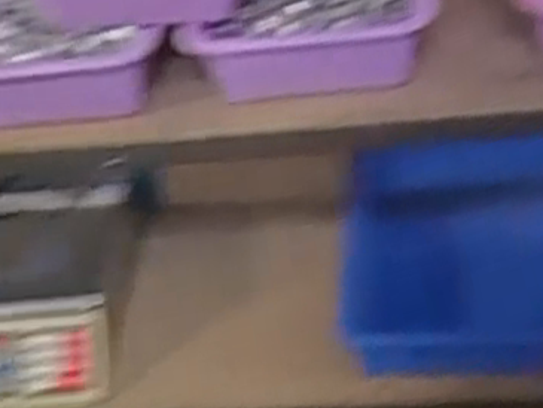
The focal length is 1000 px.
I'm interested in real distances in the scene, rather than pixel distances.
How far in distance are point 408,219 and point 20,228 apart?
489 millimetres

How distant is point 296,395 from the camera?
1151mm

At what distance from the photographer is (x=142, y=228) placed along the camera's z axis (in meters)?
1.30

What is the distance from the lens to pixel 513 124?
0.84 m

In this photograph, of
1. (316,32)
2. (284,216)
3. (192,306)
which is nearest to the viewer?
(316,32)

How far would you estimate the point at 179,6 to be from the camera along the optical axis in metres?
0.84

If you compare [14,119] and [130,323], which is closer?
[14,119]

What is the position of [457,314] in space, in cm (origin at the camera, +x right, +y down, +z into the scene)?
(19.6, 11.6, 105.5)

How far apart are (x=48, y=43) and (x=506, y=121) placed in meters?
0.41

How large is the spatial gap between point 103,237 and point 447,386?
0.47m

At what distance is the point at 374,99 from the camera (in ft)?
2.83

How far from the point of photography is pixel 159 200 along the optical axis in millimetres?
1314

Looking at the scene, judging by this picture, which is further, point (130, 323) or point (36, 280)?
point (36, 280)

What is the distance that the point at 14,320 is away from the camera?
1170mm

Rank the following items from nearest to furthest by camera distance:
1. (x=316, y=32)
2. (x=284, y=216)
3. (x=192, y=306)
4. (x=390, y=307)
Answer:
(x=316, y=32), (x=390, y=307), (x=192, y=306), (x=284, y=216)

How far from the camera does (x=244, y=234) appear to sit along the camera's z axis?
1.27 meters

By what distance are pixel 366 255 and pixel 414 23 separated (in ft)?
1.45

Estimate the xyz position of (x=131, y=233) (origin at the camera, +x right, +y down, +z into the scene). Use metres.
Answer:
(-0.180, 0.037, 1.302)

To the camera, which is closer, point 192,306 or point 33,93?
point 33,93

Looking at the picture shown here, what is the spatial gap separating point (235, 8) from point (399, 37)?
0.14 m

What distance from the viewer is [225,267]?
1.22 meters

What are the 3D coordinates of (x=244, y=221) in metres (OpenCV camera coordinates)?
(-0.034, 0.021, 1.300)

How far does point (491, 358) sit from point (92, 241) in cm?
52.2
